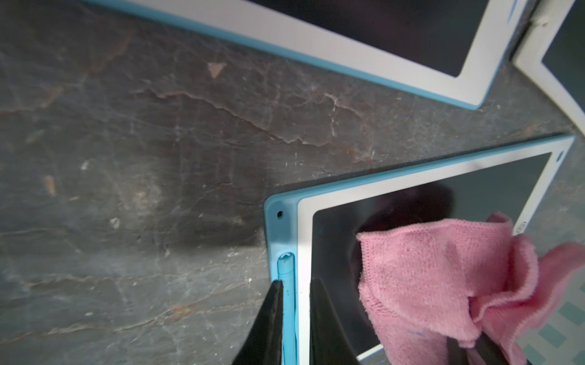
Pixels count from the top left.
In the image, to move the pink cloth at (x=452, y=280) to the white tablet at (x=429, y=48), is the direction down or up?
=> Up.
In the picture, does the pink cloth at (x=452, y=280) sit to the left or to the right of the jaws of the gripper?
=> Right.
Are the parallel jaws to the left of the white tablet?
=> Yes.
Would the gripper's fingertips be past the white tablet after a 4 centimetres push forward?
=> No.
